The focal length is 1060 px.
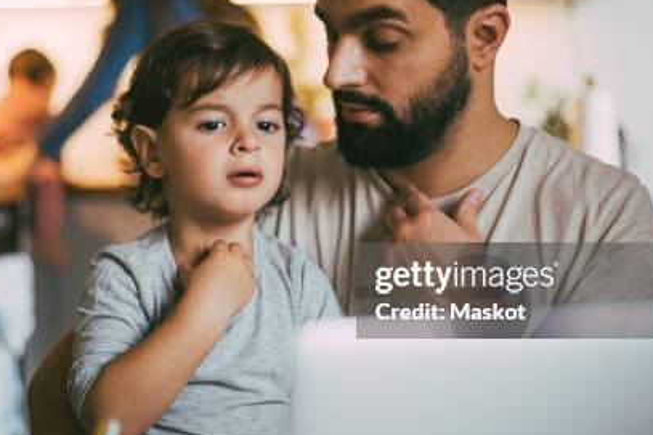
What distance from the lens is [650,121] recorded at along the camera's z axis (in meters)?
1.56

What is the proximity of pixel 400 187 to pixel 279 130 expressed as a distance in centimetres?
16

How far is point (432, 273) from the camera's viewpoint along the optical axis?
99 cm

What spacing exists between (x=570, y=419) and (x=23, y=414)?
2.15 meters

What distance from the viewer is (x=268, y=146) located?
957mm

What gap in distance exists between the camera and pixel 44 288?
8.36 ft

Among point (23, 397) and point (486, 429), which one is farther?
point (23, 397)

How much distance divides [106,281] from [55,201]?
166 centimetres

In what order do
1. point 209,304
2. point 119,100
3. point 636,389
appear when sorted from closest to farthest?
1. point 636,389
2. point 209,304
3. point 119,100

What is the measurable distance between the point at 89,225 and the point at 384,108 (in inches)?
62.4

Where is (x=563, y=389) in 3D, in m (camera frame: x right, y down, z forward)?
(0.13, 0.10, 0.61)

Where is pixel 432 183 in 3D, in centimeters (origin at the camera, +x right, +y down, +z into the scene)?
(11, -3, 106)

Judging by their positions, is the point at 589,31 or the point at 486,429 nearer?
the point at 486,429

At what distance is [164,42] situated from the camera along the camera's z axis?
99 cm

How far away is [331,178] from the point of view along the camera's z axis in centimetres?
111

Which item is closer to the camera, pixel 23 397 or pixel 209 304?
pixel 209 304

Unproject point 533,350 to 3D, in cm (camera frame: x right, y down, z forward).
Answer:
(12, 8, 61)

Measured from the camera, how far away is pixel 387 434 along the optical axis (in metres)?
0.61

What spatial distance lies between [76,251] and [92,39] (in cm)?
110

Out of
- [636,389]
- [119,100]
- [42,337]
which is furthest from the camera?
[42,337]

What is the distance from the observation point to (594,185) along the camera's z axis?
102cm

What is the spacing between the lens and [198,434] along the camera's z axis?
0.92 m

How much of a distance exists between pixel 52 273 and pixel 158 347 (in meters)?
1.79
